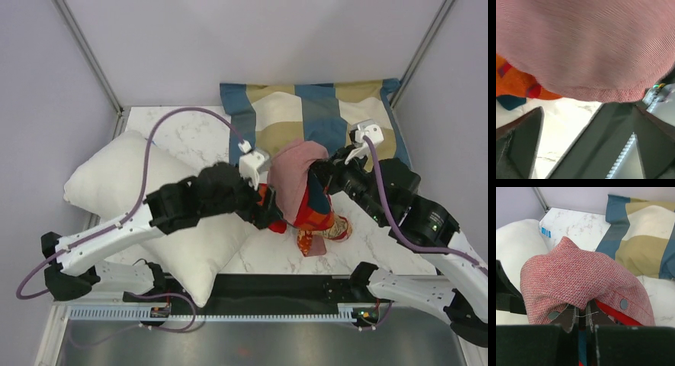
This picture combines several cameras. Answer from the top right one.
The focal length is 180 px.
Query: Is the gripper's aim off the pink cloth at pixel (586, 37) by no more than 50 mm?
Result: no
